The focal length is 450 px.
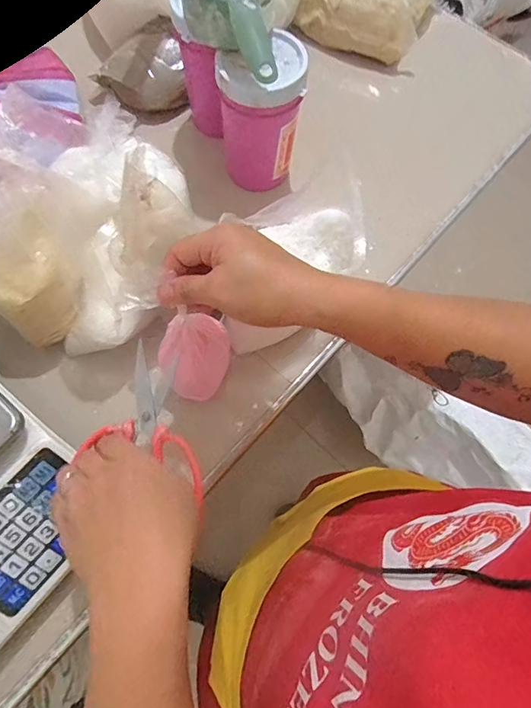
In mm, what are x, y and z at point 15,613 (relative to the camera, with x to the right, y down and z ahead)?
(-200, 208, 362)

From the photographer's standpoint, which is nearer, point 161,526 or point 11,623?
point 161,526

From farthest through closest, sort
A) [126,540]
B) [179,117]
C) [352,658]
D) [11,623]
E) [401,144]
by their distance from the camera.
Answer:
[401,144] > [179,117] > [11,623] > [126,540] > [352,658]

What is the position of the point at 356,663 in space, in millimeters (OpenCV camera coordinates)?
(44, 149, 218)

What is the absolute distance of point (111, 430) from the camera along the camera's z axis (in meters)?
0.36

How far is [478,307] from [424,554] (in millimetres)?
160

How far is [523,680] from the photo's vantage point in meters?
0.15

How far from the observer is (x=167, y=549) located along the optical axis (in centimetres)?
26.8

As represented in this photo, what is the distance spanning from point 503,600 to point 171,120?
1.936 feet

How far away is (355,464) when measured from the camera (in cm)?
121.2

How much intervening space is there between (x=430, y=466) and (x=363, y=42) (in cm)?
85.5

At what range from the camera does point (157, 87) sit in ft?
1.81

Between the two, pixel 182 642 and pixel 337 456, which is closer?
pixel 182 642

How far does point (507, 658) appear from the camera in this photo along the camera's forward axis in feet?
0.51

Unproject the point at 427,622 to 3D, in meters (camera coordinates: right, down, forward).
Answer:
(0.067, 0.110, 0.185)

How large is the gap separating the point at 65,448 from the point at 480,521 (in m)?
0.32

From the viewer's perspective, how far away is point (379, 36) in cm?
59.1

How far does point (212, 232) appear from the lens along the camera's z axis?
30.1cm

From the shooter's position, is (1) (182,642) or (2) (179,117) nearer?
(1) (182,642)

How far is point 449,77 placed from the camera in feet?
2.22

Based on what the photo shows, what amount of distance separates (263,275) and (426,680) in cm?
22.0

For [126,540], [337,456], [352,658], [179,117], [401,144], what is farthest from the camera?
[337,456]

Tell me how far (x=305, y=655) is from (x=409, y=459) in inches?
34.78
